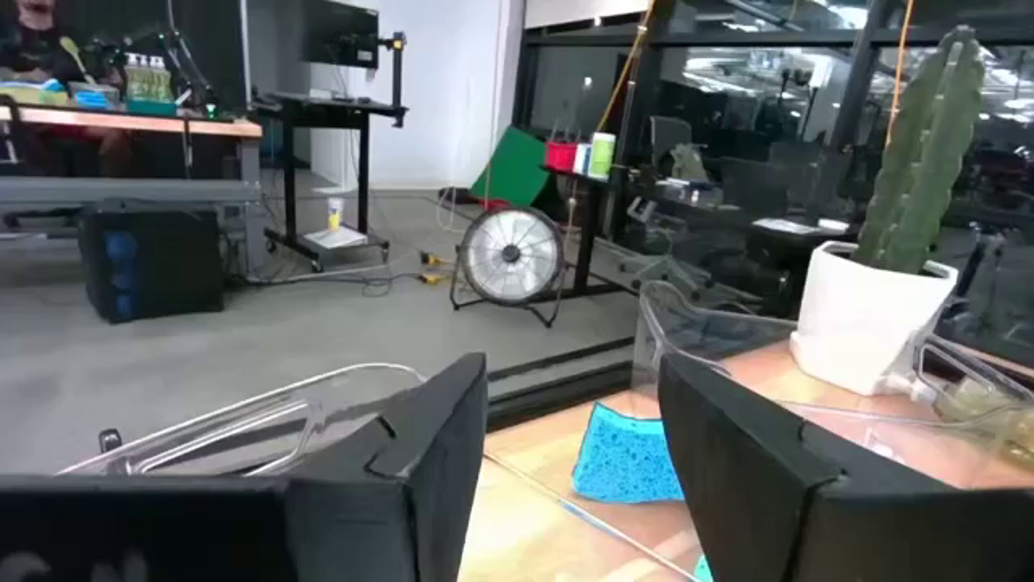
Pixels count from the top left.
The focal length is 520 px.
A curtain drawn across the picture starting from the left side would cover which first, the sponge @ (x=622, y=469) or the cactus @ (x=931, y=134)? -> the sponge
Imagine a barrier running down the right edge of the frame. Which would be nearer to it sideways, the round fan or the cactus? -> the cactus
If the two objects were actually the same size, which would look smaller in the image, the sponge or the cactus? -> the cactus
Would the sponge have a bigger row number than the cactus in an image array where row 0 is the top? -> yes
